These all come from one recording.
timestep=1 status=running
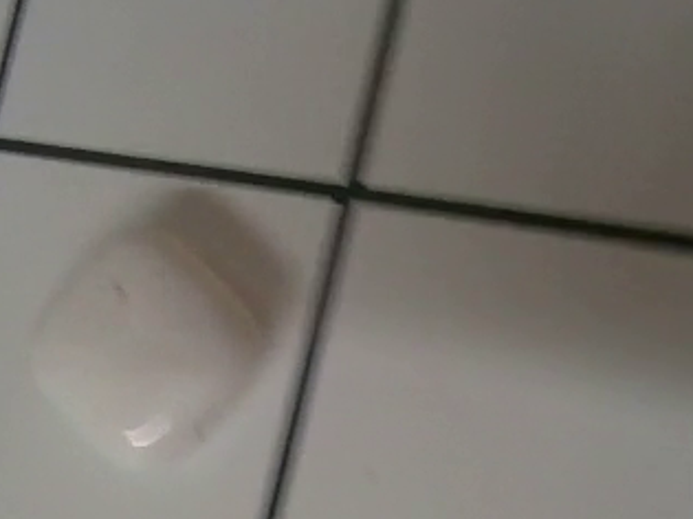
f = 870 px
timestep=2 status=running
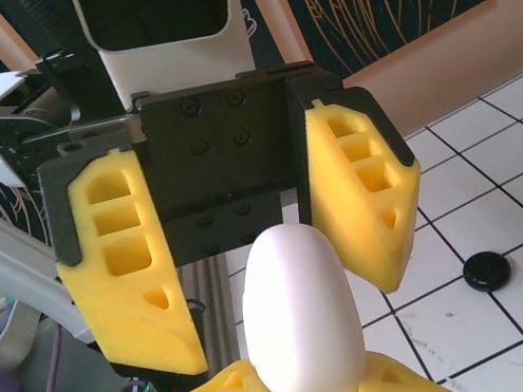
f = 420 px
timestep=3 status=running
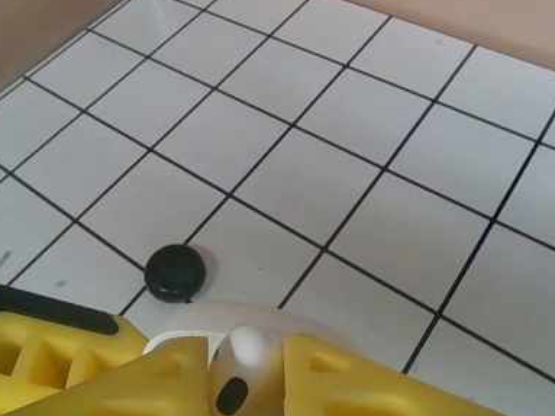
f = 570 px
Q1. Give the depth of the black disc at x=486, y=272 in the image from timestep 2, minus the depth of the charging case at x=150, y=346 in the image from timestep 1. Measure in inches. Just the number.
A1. 10.3

